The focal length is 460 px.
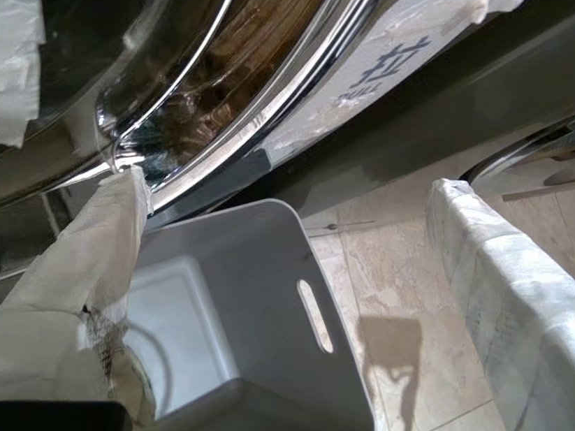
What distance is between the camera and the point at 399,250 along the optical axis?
33.94 inches

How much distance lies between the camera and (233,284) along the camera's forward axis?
1.915ft

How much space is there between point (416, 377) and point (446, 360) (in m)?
0.08

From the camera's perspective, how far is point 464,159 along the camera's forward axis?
37.8cm

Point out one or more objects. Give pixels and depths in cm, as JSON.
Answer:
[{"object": "tiled floor", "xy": [402, 286], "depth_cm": 84.7}, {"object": "pull label", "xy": [388, 63], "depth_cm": 13.5}, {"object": "laundry basket", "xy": [249, 300], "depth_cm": 56.1}]

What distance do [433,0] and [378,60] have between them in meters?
0.02

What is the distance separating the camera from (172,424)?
591 mm

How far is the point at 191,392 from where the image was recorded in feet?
2.06

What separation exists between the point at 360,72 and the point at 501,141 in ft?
0.81

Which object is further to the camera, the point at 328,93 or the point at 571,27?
the point at 571,27

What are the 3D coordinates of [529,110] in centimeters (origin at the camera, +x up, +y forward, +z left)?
(6.6, 29.7, -15.2)

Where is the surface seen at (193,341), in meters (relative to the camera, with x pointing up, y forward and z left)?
(-0.181, 0.643, 0.134)

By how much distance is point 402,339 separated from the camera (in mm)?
822

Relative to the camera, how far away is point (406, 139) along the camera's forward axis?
0.34m

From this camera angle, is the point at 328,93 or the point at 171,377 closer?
the point at 328,93

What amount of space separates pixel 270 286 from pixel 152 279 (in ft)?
0.68

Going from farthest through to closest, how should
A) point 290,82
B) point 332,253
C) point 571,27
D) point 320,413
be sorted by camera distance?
point 332,253
point 320,413
point 571,27
point 290,82

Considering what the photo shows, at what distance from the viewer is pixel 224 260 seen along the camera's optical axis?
58.2 cm
